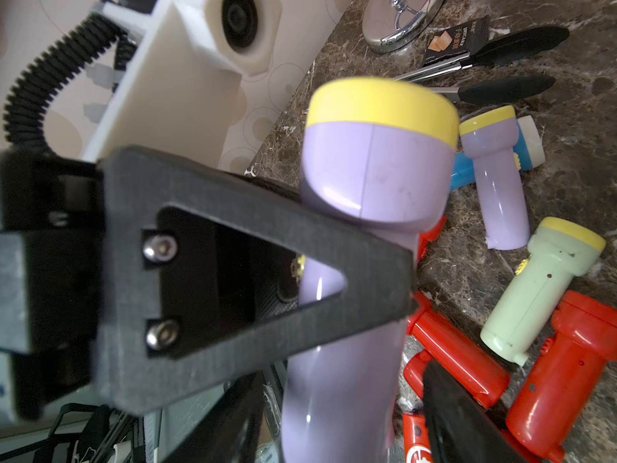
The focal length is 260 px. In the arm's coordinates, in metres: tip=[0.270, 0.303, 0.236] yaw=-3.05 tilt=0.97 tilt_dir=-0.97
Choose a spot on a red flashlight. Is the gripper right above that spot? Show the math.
Red flashlight: at (594, 338)
Spot straight below the gripper: (343, 377)
Offset right in the picture: about 0.092 m
Offset up in the picture: about 0.011 m
Picture right, in the arm's axes = (cos(yaw), sin(yaw)) = (cos(-3.05), sin(-3.05)) = (-0.996, -0.091)
Picture up, in the arm's axes = (-sin(yaw), cos(yaw)) = (0.091, -0.996)
Move = offset right * picture right + offset up * picture up = 0.092 * (-0.996, -0.091) + 0.011 * (0.091, -0.996) = (-0.091, -0.019) m
New position = tip + move = (0.270, 0.303) + (-0.091, -0.019) = (0.179, 0.284) m
Length of the move = sqrt((-0.091)^2 + (-0.019)^2) = 0.093 m
Lined up (within 0.02 m)? 0.093 >= 0.02, so no
